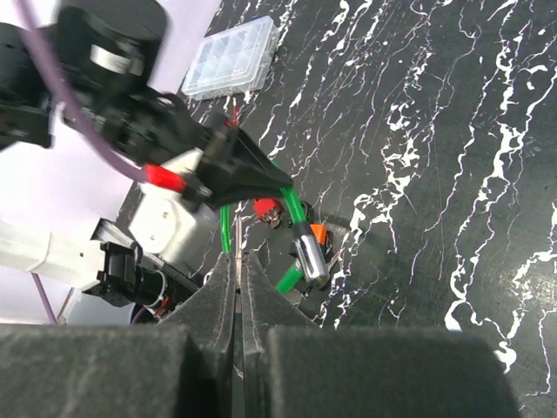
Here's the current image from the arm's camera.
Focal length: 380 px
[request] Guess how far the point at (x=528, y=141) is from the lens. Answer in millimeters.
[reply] about 412 mm
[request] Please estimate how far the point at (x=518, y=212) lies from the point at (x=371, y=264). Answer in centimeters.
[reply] about 15.6 cm
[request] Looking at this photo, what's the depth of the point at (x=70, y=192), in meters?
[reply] about 0.808 m
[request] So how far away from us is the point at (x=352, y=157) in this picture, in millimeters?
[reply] about 531 mm
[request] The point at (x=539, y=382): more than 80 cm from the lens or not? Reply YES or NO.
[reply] NO
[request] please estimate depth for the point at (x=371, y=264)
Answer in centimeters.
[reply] about 45.9 cm
